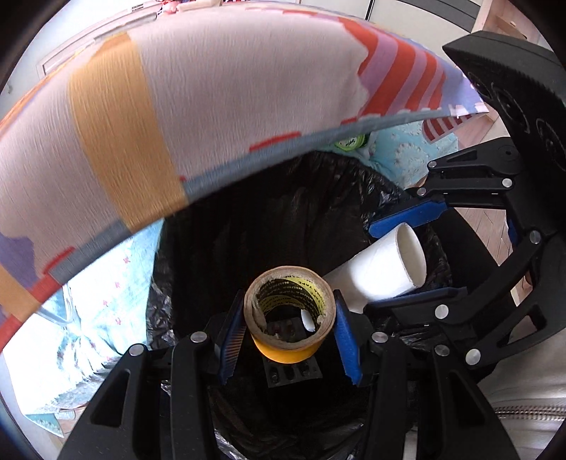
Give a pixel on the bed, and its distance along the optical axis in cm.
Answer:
(212,88), 5.5 cm

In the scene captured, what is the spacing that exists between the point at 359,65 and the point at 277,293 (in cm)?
13.6

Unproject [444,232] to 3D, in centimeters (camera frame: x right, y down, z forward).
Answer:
(24.8, -1.6, 28.3)

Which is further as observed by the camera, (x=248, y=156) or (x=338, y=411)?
(x=338, y=411)

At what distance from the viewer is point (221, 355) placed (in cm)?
7.0

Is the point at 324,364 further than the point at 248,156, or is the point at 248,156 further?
the point at 324,364

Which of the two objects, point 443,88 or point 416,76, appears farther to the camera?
point 443,88

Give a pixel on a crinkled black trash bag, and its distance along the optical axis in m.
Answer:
(269, 219), 0.200 m

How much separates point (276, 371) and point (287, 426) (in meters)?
0.10

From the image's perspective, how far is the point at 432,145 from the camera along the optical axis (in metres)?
0.53

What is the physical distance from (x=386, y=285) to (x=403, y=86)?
0.459 ft

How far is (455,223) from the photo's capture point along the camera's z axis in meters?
0.29

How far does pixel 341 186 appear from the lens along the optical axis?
0.601ft

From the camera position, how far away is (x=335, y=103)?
8.9 cm

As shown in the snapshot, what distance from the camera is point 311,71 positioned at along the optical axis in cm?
7.1

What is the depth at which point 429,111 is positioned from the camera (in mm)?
157

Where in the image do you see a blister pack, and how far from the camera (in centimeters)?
[292, 372], 21.3 centimeters

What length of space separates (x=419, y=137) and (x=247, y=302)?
67.5cm

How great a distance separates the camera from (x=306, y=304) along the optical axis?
0.412 feet

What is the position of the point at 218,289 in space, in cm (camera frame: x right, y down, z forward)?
(-6.0, 4.0, 17.5)
